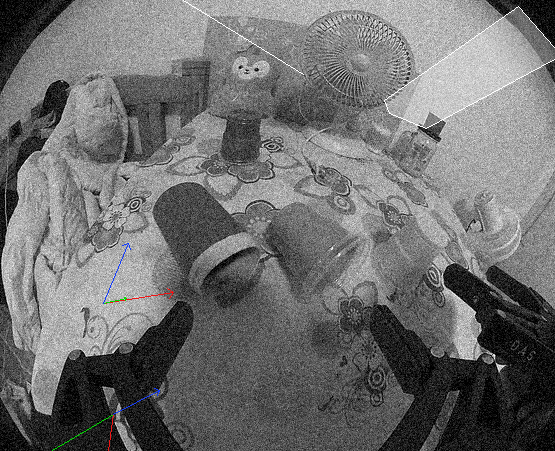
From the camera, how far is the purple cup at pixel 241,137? Roughly 28.7 centimeters.
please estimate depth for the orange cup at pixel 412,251 Roughly 19.6 centimeters.
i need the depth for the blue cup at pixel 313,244 Roughly 16.5 centimeters.
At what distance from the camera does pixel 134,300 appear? Roughly 15.9 centimeters.
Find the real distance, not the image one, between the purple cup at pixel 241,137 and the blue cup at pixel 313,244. Roughly 21.6 centimeters.
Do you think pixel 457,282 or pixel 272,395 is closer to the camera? Pixel 457,282.
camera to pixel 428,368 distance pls Roughly 5.5 centimeters.
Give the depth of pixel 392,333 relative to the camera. Roughly 8.1 centimeters.
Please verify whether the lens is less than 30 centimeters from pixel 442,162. No.
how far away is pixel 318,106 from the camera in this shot Roughly 49.4 centimeters.
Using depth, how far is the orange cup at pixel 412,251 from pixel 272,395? Roughly 19.4 centimeters.
